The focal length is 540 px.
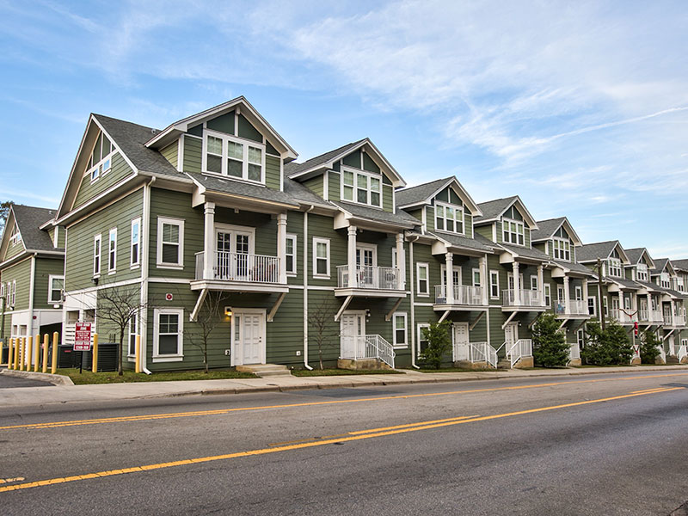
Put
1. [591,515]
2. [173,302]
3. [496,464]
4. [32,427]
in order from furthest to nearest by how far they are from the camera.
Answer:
[173,302] > [32,427] > [496,464] > [591,515]

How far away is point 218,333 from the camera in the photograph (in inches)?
807

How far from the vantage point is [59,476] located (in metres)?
5.98

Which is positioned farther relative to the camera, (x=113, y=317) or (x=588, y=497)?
(x=113, y=317)

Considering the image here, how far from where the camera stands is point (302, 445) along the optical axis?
796cm

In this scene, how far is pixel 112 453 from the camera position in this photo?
7.06 m

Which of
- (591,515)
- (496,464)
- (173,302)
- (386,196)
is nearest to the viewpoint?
(591,515)

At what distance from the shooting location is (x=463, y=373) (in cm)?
2520

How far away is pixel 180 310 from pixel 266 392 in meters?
5.68

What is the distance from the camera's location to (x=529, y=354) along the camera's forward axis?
34.8 metres

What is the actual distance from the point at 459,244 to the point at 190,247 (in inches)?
606

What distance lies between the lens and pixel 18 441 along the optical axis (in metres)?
7.66

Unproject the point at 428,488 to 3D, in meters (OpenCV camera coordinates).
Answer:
(0.94, 2.55, 6.02)

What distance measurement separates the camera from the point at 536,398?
15.1 m

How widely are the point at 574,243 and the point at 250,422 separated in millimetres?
41042

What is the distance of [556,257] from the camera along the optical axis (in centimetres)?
4284

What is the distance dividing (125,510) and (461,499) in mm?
3326

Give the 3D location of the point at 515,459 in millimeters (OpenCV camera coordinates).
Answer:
(2385, 2803, 7559)

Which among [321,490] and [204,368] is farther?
[204,368]

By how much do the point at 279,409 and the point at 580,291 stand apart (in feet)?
127

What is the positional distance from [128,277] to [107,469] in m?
14.8

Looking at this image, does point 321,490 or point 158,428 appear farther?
point 158,428

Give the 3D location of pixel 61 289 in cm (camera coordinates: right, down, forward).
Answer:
(-1636, 182, 3150)
